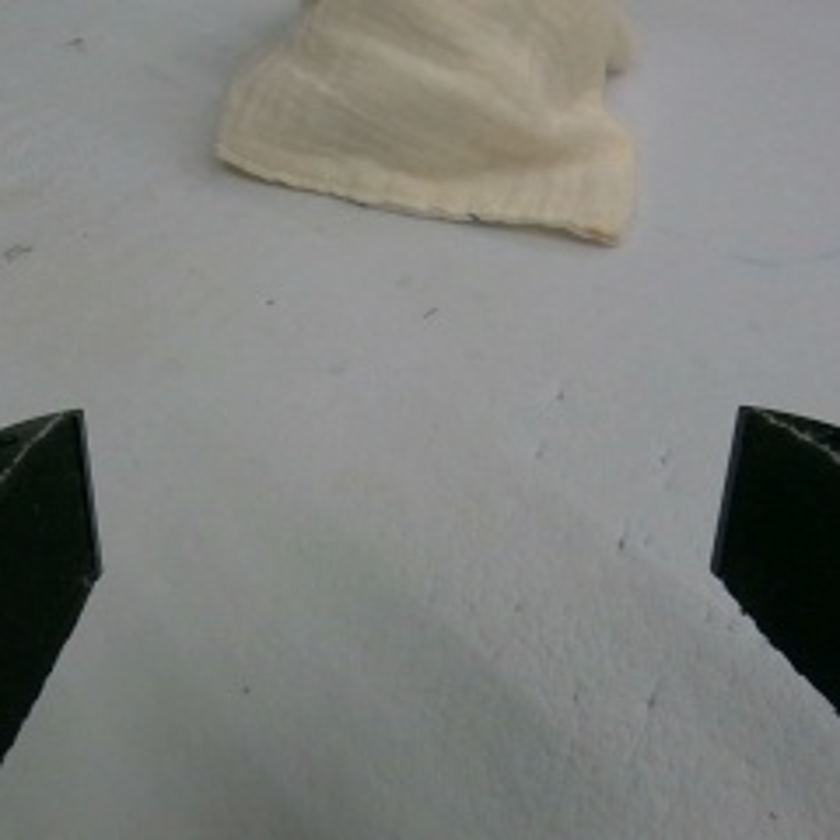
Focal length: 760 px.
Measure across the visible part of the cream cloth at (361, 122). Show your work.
True size ≈ 13.3 cm
Edges: (222, 122), (614, 122)
Size in the image = 614 - 222 = 392 px
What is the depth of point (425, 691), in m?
0.140
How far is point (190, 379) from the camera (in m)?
0.194
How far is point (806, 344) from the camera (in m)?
0.195
